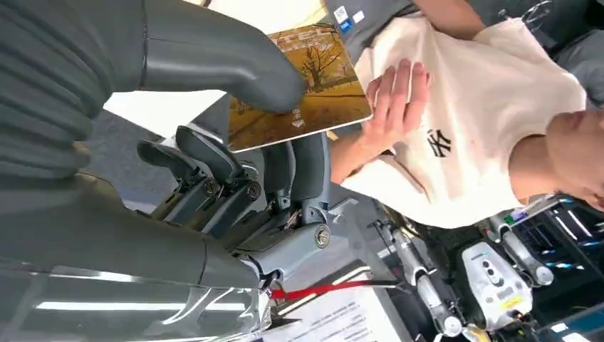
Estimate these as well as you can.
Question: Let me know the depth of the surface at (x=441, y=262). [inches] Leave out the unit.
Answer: 67.7

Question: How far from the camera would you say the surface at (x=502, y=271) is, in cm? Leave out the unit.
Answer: 155.5

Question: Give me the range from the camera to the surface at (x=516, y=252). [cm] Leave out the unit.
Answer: 170.9

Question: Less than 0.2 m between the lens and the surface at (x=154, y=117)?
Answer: nope

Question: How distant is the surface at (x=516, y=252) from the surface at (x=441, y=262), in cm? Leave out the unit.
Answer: 42.1

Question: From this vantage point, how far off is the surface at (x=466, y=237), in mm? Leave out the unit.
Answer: 1725

